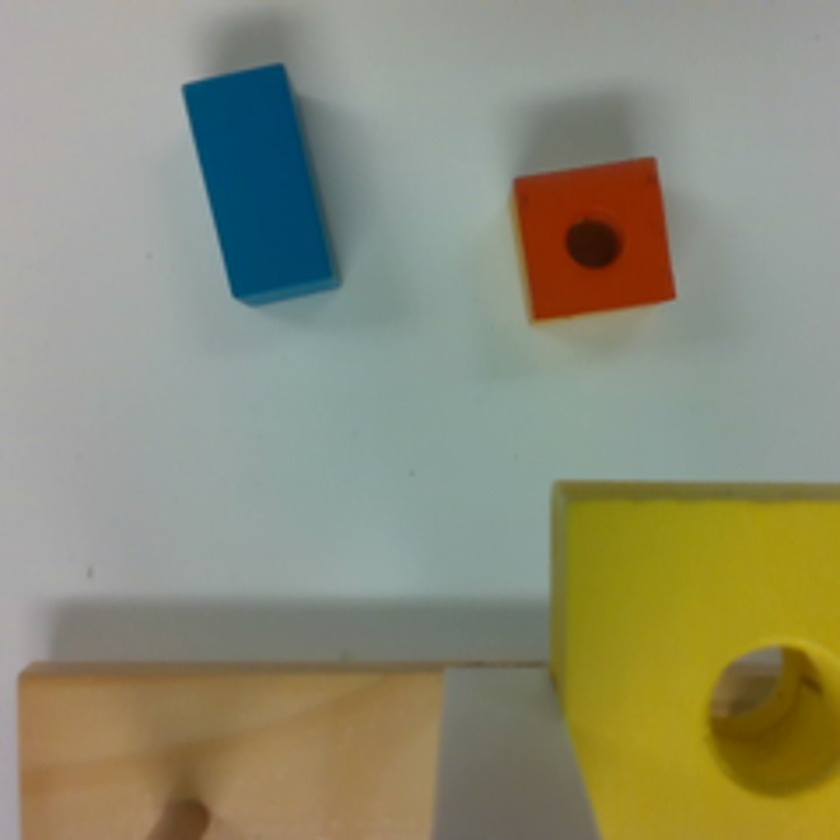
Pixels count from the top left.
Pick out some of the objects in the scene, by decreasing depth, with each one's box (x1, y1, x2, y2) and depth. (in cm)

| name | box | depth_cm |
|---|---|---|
| wooden board | [18, 665, 444, 840] | 32.1 |
| orange block with hole | [514, 158, 676, 322] | 31.7 |
| blue rectangular block | [182, 66, 340, 304] | 30.0 |

